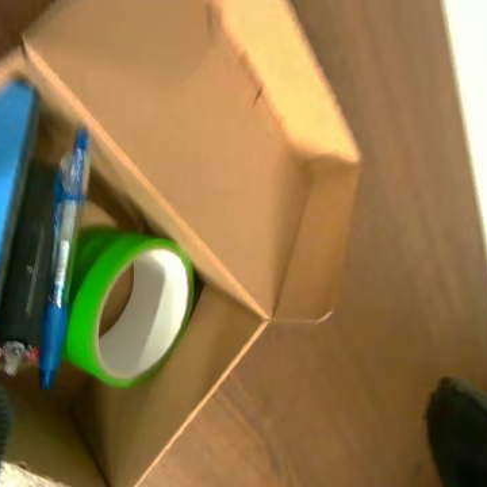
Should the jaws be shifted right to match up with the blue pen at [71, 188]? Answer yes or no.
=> No
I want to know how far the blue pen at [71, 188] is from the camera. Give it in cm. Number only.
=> 19.9
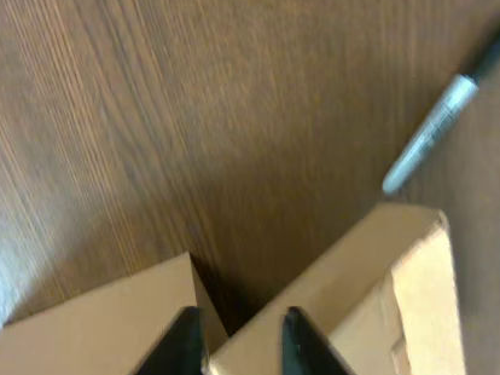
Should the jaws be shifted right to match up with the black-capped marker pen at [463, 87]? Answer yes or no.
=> Yes
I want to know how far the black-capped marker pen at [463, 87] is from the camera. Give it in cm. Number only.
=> 26.1
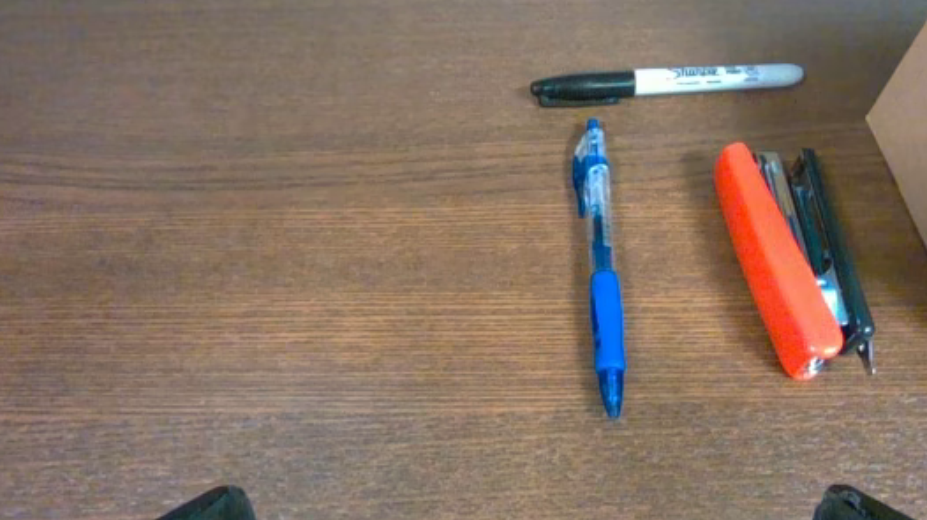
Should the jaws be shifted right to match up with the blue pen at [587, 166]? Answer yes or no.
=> Yes
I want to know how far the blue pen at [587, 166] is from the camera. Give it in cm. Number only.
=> 25.3
